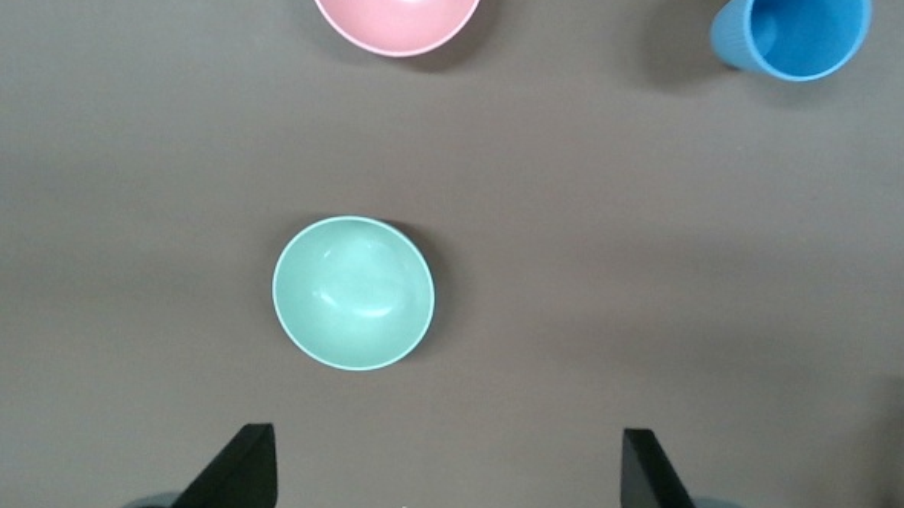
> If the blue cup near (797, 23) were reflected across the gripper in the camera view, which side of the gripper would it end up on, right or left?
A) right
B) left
B
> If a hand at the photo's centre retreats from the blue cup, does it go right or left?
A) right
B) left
B
